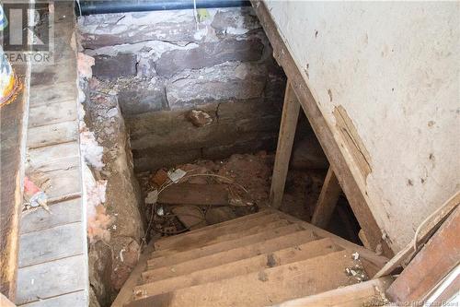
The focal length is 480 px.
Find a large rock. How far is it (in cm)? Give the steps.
Location: (209, 55)
Edges: (156, 65), (262, 45)
Size in pixels = sqrt((262 - 156)^2 + (65 - 45)^2) = 108 px
True size ≈ 55.1 cm
Depth = focal length * true size / size in pixels = 480 * 55.1 / 108 = 244.9 cm
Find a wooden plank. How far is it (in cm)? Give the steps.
Location: (263, 284)
Edges: (131, 306), (351, 264)
Size in pixels = sqrt((351 - 131)^2 + (306 - 264)^2) = 224 px
True size ≈ 75.4 cm
Depth = focal length * true size / size in pixels = 480 * 75.4 / 224 = 161.6 cm
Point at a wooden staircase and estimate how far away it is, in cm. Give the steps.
Location: (247, 265)
Edges: (125, 283), (383, 257)
Size in pixels = sqrt((383 - 125)^2 + (283 - 257)^2) = 259 px
True size ≈ 94.9 cm
Depth = focal length * true size / size in pixels = 480 * 94.9 / 259 = 175.9 cm
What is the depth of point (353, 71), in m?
1.641
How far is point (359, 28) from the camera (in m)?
1.589
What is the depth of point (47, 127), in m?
1.695
